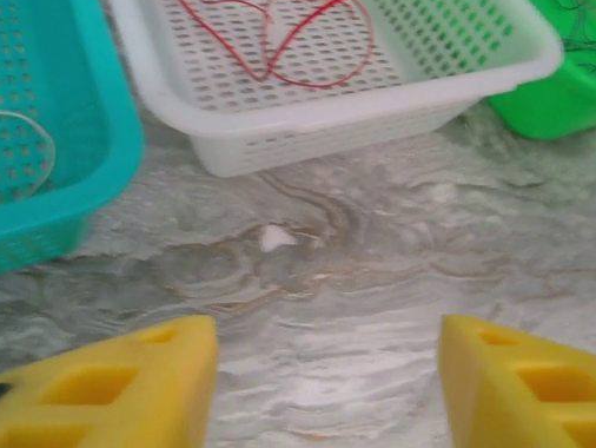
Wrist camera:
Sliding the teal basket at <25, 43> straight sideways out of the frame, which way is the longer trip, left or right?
Right.
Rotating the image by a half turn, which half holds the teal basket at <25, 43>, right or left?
Right.
